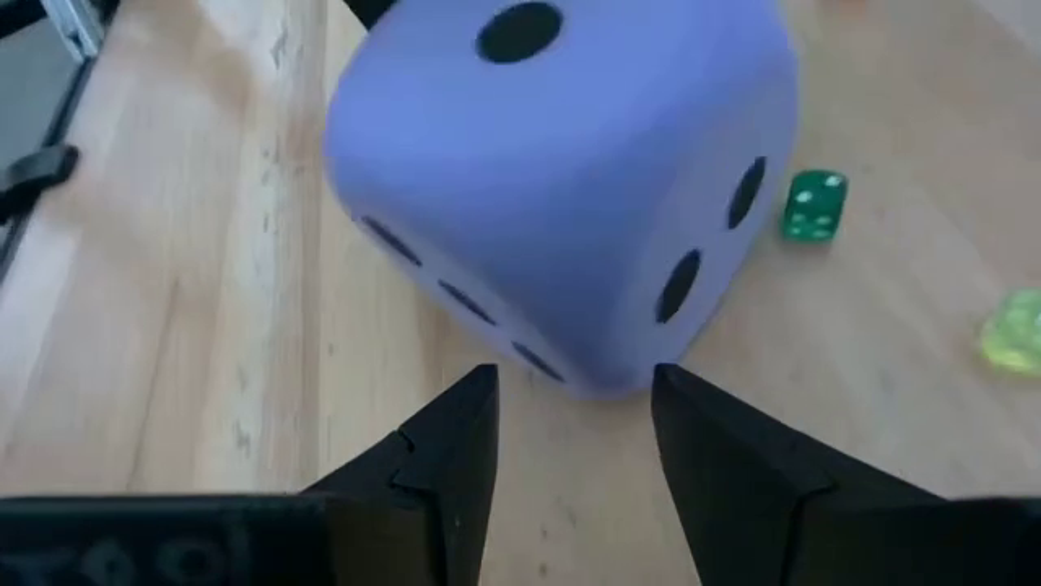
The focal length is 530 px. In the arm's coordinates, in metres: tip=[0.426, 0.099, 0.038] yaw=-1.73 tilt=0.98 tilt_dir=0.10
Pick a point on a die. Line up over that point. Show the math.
Die: pixel (560, 194)
Going straight down, the gripper lands at: (574, 388)
Gap right in the picture ≈ 0.010 m, ignoring height (the point only appears left of the landing spot because of the viewpoint)
Gap up in the picture ≈ 0.014 m
Picture right, in the arm's axes = (cos(yaw), sin(yaw)) = (cos(-1.73), sin(-1.73)) = (-0.159, -0.987)
Picture up, in the arm's axes = (-sin(yaw), cos(yaw)) = (0.987, -0.159)
Move = gap right × picture right + gap up × picture up = 0.010 × (-0.159, -0.987) + 0.014 × (0.987, -0.159) = (0.012, -0.012) m
Goal = tip + move = (0.426, 0.099) + (0.012, -0.012) = (0.438, 0.087) m
Length of the move = √(0.012² + (-0.012)²) = 0.017 m
Already lined up (within 0.02 m)? 0.017 < 0.02, so yes
